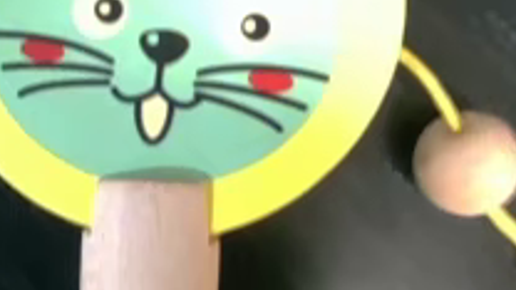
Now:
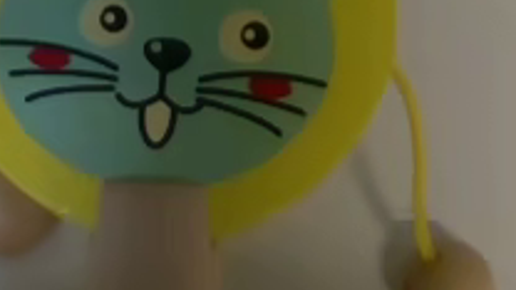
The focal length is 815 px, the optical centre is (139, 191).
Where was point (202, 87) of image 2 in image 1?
moved
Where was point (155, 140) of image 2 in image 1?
moved
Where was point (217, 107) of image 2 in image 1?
moved
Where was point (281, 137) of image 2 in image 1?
moved
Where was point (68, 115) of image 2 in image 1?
moved
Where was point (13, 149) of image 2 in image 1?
moved
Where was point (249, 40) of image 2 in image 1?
moved
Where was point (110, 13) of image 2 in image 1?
moved
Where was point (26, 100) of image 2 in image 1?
moved
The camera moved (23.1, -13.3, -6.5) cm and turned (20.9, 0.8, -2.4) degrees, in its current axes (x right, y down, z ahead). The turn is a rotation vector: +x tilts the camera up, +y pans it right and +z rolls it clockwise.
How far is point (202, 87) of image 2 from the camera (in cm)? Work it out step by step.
Same point in image 1: it moved, so can't triangulate
Depth ≈ 8.3 cm
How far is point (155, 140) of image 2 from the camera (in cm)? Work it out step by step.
Same point in image 1: it moved, so can't triangulate
Depth ≈ 8.3 cm
